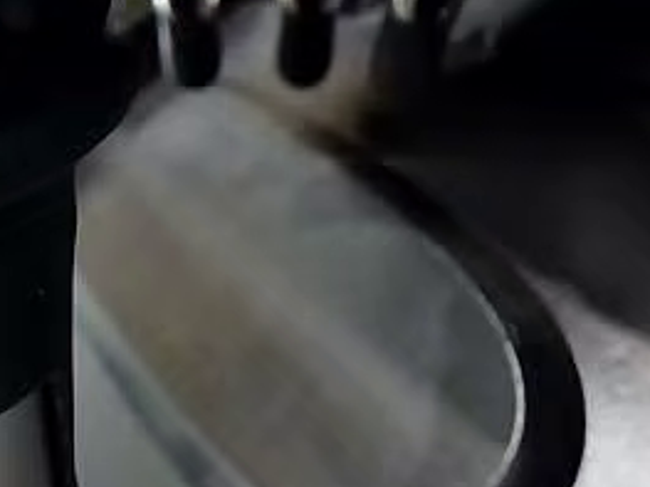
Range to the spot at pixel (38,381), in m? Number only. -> 0.073
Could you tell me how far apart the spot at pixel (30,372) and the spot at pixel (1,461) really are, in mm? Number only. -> 9
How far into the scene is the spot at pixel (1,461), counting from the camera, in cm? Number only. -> 7.1
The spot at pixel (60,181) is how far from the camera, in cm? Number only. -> 6.4
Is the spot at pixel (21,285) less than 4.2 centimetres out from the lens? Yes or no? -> no
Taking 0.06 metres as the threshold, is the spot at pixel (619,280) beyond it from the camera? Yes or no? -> yes
